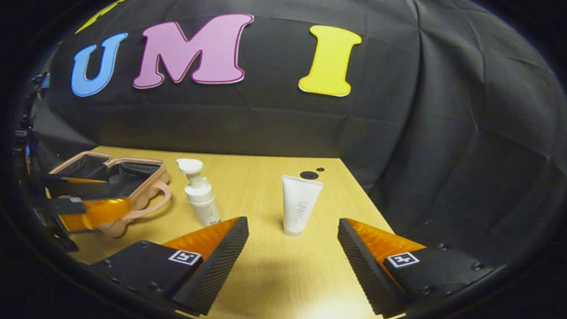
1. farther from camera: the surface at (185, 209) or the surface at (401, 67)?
surface at (401, 67)
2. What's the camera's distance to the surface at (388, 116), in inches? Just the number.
21.5
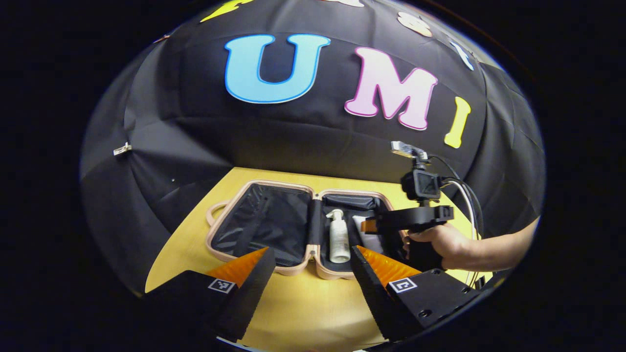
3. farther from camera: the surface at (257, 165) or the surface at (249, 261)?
surface at (257, 165)
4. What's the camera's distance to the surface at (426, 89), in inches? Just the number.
15.5
